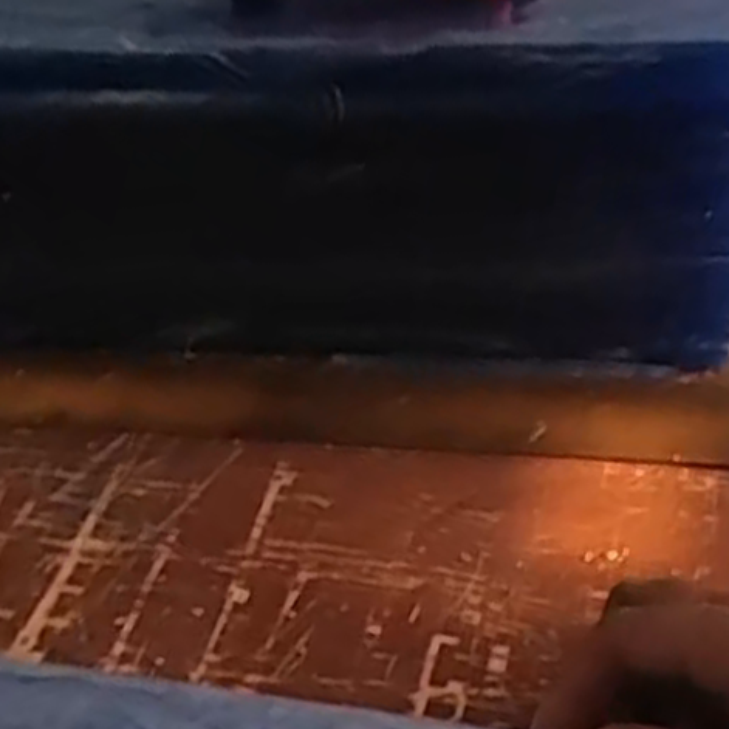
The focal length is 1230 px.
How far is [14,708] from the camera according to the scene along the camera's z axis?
0.43m

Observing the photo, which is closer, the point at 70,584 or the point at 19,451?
the point at 70,584

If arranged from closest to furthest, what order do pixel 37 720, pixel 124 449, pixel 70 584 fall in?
pixel 37 720 → pixel 70 584 → pixel 124 449

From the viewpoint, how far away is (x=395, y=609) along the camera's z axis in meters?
0.46

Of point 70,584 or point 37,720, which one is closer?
point 37,720

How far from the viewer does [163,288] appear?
0.57 meters

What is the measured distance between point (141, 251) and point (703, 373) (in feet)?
0.84

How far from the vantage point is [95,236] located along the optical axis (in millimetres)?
559

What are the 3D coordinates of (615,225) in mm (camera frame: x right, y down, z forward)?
(102, -56, 497)

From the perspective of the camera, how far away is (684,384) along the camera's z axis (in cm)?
53.2

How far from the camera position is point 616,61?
0.46 m

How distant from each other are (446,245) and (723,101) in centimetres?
12.8

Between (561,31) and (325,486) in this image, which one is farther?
(325,486)

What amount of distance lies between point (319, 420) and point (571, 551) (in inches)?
5.31

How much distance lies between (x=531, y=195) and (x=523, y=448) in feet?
0.35

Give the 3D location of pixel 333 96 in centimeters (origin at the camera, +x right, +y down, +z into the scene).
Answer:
(-1.2, -10.4, 49.4)

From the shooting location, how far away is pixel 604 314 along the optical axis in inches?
20.93

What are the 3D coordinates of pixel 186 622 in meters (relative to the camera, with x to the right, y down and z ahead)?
(-0.068, 0.099, 0.469)

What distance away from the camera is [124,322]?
0.59 meters

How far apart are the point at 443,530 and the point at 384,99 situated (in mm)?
170

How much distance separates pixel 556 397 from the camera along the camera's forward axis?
0.54m

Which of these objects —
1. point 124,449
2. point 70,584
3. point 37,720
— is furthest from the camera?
point 124,449

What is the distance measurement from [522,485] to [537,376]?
0.212 feet
